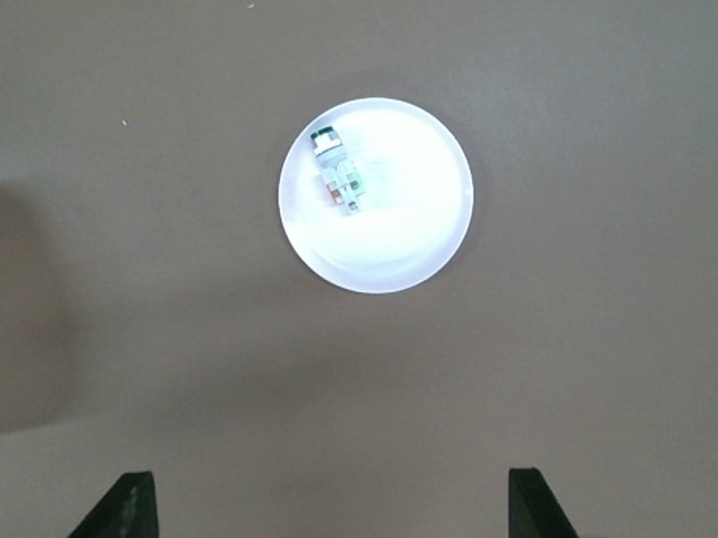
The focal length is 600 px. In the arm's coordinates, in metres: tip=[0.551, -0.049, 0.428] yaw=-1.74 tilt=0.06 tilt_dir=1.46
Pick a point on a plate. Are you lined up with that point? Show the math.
Plate: pixel (387, 246)
Going straight down, the gripper lands at: (383, 272)
Offset right in the image ≈ 0.004 m
Offset up in the image ≈ 0.025 m
Image right, in the arm's axes = (cos(yaw), sin(yaw)) = (cos(-1.74), sin(-1.74)) = (-0.168, -0.986)
Image up, in the arm's axes = (-sin(yaw), cos(yaw)) = (0.986, -0.168)
Move = offset right * image right + offset up * image up = 0.004 * (-0.168, -0.986) + 0.025 * (0.986, -0.168) = (0.024, -0.008) m
New position = tip + move = (0.551, -0.049) + (0.024, -0.008) = (0.575, -0.057) m
Distance to move = sqrt(0.024^2 + (-0.008)^2) = 0.025 m
Lined up (within 0.02 m)? 0.025 >= 0.02, so no
